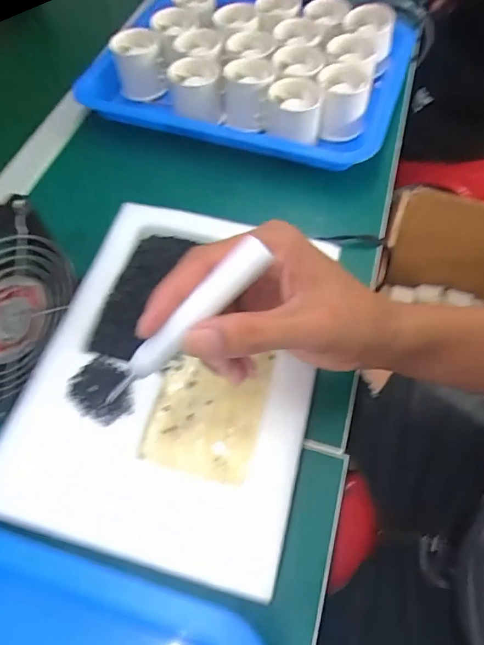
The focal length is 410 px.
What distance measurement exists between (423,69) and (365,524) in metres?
0.71

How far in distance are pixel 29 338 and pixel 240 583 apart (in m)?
0.20

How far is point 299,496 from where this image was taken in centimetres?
26.4

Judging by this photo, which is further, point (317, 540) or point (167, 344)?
point (317, 540)

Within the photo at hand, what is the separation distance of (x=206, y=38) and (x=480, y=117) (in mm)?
613

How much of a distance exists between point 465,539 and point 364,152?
0.37 meters

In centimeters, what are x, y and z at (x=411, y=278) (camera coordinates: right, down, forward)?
(41.7, -10.8, 101.4)

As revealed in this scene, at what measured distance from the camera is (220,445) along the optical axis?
0.862 feet

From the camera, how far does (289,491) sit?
24.4 cm

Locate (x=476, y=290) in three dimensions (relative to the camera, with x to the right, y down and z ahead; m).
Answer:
(0.585, -0.080, 1.026)

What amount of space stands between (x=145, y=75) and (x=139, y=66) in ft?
0.03

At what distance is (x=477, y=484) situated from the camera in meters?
0.41

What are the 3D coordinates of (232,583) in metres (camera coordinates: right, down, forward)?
(-0.005, 0.141, 0.221)

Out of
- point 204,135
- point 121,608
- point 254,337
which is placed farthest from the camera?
point 204,135

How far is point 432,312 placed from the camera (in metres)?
0.26

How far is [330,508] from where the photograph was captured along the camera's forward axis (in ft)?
0.86

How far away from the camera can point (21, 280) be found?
26.8 cm

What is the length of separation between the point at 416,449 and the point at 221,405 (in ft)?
0.99

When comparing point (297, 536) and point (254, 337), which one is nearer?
point (254, 337)

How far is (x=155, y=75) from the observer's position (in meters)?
0.45

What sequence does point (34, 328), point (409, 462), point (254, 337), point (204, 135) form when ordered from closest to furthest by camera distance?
point (254, 337)
point (34, 328)
point (204, 135)
point (409, 462)

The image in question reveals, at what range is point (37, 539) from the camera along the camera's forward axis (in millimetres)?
232

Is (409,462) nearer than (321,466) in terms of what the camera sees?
No
